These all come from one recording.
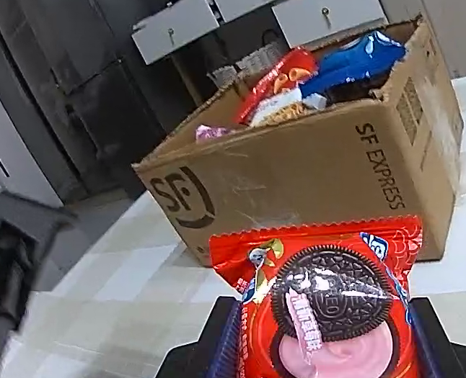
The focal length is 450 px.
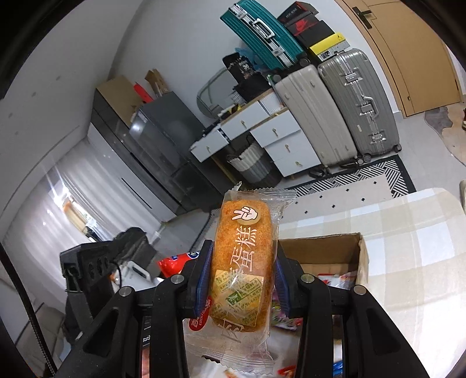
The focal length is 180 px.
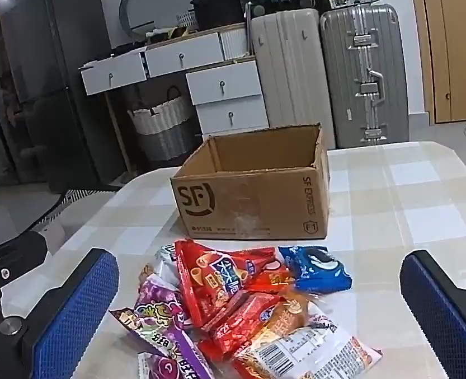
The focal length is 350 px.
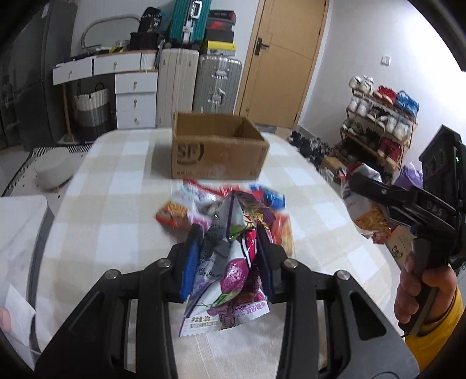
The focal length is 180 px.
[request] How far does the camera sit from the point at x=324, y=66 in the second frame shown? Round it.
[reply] Roughly 3 feet
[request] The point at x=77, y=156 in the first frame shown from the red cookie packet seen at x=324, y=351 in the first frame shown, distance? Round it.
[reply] Roughly 9 feet
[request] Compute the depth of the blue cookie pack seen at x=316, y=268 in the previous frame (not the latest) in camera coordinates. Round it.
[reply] Roughly 1 foot
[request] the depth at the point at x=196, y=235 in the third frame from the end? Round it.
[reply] Roughly 7 feet
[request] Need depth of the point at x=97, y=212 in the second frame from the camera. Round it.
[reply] Roughly 9 feet
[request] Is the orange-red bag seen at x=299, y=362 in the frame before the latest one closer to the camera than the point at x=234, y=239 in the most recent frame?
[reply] No
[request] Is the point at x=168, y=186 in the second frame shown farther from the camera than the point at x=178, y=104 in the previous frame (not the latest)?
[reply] Yes
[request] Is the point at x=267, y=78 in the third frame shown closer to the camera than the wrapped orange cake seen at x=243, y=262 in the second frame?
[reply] No
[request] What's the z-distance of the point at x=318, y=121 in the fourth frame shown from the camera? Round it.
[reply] Roughly 8 feet
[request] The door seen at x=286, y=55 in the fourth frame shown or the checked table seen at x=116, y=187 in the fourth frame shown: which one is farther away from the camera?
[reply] The door
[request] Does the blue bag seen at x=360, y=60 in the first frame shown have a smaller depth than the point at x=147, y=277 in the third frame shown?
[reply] Yes
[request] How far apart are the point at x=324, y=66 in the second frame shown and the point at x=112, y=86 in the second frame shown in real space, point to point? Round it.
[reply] Roughly 9 feet
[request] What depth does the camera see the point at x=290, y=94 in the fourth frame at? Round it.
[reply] Roughly 8 feet
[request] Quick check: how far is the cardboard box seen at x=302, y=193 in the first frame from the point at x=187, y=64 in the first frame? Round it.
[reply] Roughly 6 feet
